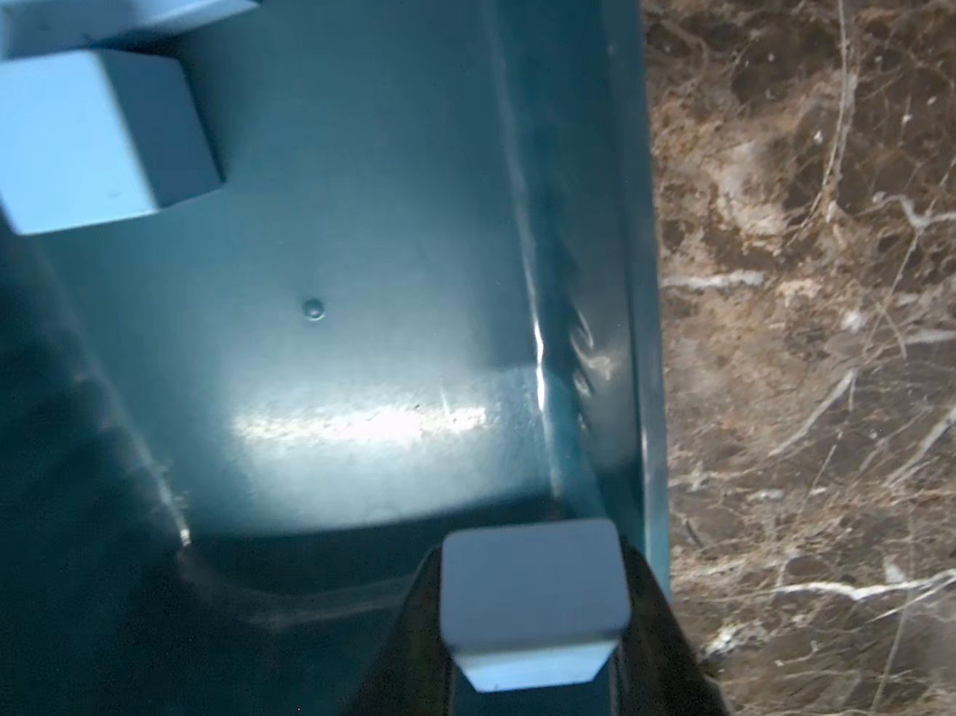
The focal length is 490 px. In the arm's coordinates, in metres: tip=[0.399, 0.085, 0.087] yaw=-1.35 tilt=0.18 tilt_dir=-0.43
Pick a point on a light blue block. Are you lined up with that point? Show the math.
Light blue block: at (531, 581)
Where the gripper would land: (531, 571)
Offset right in the picture ≈ -0.002 m
Offset up in the picture ≈ 0.015 m, ignoring height (the point only appears below the landing spot because of the viewpoint)
Picture right, in the arm's axes = (cos(yaw), sin(yaw)) = (cos(-1.35), sin(-1.35)) = (0.219, -0.976)
Picture up, in the arm's axes = (-sin(yaw), cos(yaw)) = (0.976, 0.219)
Move = offset right × picture right + offset up × picture up = -0.002 × (0.219, -0.976) + 0.015 × (0.976, 0.219) = (0.014, 0.005) m
Goal = tip + move = (0.399, 0.085) + (0.014, 0.005) = (0.413, 0.090) m
Length of the move = √(0.014² + 0.005²) = 0.015 m
Lined up (within 0.02 m)? 0.015 < 0.02, so yes
